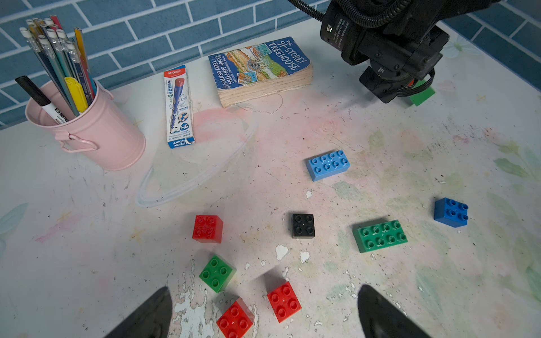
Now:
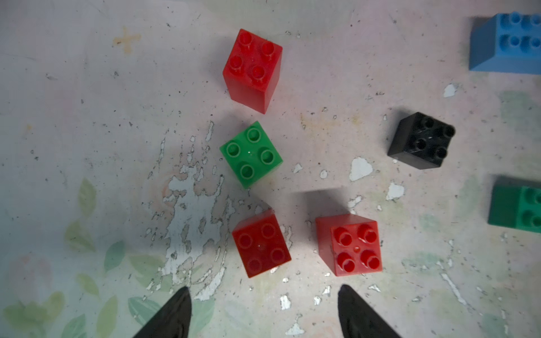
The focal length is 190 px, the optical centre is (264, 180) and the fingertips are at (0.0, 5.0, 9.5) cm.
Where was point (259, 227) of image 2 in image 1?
[229, 312]
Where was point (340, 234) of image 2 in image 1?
[271, 296]
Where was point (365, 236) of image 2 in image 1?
[284, 291]
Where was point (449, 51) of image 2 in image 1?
[300, 177]
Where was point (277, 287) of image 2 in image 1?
out of view
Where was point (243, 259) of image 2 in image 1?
[225, 336]
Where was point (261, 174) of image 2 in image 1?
[223, 282]
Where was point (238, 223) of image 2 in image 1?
[221, 316]
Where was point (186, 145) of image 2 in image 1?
[181, 279]
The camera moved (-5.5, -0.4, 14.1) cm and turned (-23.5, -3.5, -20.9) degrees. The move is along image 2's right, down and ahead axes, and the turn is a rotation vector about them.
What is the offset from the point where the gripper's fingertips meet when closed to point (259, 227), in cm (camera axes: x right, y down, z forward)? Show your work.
Match in image 1: (229, 312)
Lens distortion: small, but non-square pixels can throw off triangulation
Estimated depth ≈ 12.7 cm
Right of the camera ≈ -0.4 cm
Down from the camera ≈ 3.0 cm
From the fingertips = (right, down, depth) − fingertips = (-0.4, 3.0, 12.7) − (0.0, 5.0, 9.5) = (-0.4, -2.0, 3.2) cm
Would the fingertips close on that exact spot? no
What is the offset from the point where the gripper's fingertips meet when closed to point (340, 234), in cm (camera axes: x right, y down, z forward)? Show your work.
Match in image 1: (271, 296)
Lens distortion: small
Without the rotation = (271, 296) rotated by (23.5, 3.5, 20.9) degrees = (258, 205)
Disparity in x = 258 − 340 = -82 px
Pixels from centre = 258 − 264 = -6 px
Depth = (focal length × move right − pixels from centre × move ahead) / disparity = (190 × (-5.5) − (-6) × 14.1) / (-82) = (-1045 − (-84.6)) / (-82) = -960.4 / (-82) = 11.7 cm
Right of the camera ≈ 4.6 cm
Down from the camera ≈ 3.1 cm
From the fingertips = (right, down, depth) − fingertips = (4.6, 3.1, 11.7) − (0.0, 5.0, 9.5) = (4.6, -1.9, 2.2) cm
Would the fingertips close on that exact spot? no
